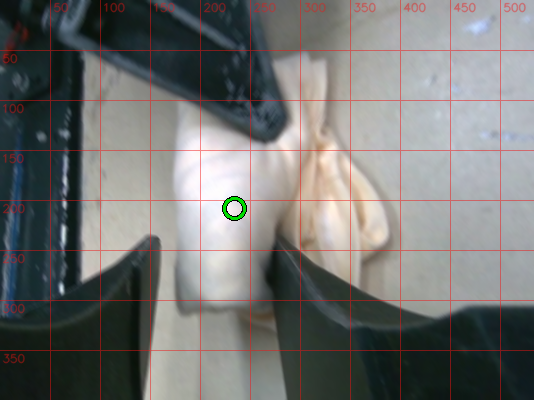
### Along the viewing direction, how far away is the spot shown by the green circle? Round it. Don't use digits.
Thirteen centimetres

